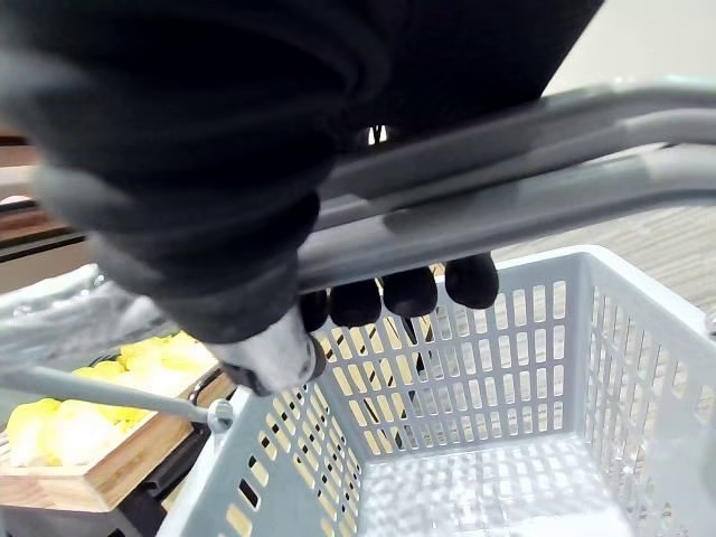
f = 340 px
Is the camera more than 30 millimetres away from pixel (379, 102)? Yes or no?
yes
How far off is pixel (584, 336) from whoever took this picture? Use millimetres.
around 276 millimetres
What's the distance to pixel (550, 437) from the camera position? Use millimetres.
around 308 millimetres
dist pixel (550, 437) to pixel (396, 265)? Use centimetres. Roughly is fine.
around 32 centimetres
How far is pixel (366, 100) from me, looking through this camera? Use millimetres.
around 61 millimetres
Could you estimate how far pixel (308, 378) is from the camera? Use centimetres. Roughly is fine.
around 10 centimetres
